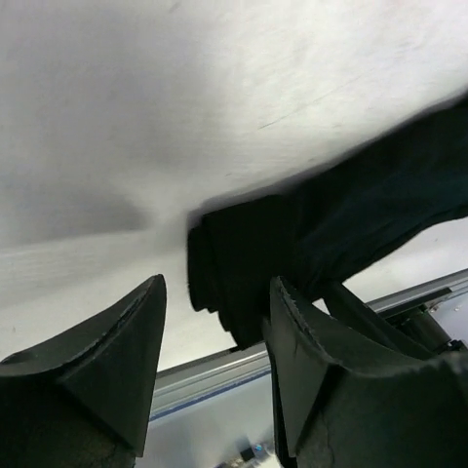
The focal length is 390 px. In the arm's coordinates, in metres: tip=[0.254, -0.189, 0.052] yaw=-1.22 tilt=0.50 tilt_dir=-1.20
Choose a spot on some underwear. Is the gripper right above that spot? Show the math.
Underwear: at (390, 185)
Going straight down, the gripper lands at: (180, 218)
Error right in the picture ≈ 0.107 m
Error up in the picture ≈ -0.009 m (as if seen from straight overhead; perspective puts the point's pixel above the landing spot)
Picture right, in the arm's axes = (cos(yaw), sin(yaw)) = (cos(-1.22), sin(-1.22)) = (0.344, -0.939)
Picture up, in the arm's axes = (-sin(yaw), cos(yaw)) = (0.939, 0.344)
Move = error right × picture right + error up × picture up = 0.107 × (0.344, -0.939) + (-0.009) × (0.939, 0.344) = (0.028, -0.104) m
Target = tip + move = (0.254, -0.189) + (0.028, -0.104) = (0.282, -0.293) m
Length of the move = √(0.028² + (-0.104)²) = 0.108 m
Lined up (within 0.02 m)? 0.108 ≥ 0.02, so no
